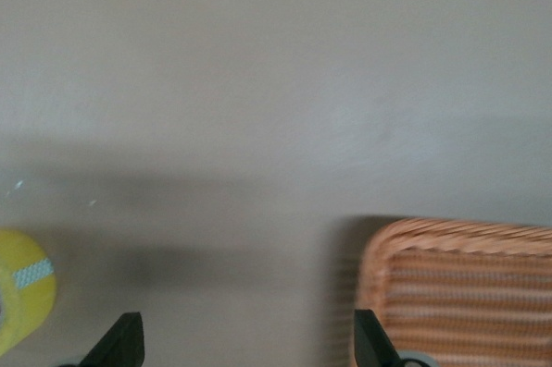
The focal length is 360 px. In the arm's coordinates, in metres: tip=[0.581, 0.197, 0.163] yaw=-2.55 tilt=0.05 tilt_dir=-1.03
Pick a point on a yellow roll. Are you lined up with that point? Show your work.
Yellow roll: pixel (9, 259)
Spot straight below the gripper: (258, 243)
Error right in the image ≈ -0.193 m
Error up in the image ≈ -0.003 m
Image right, in the arm's axes = (cos(yaw), sin(yaw)) = (cos(-2.55), sin(-2.55)) = (-0.830, -0.558)
Image up, in the arm's axes = (-sin(yaw), cos(yaw)) = (0.558, -0.830)
Move = error right · image right + error up · image up = -0.193 · (-0.830, -0.558) + (-0.003) · (0.558, -0.830) = (0.159, 0.110) m
Goal = tip + move = (0.581, 0.197) + (0.159, 0.110) = (0.740, 0.307) m
Length of the move = √(0.159² + 0.110²) = 0.193 m
Lined up (within 0.02 m)? 0.193 ≥ 0.02, so no
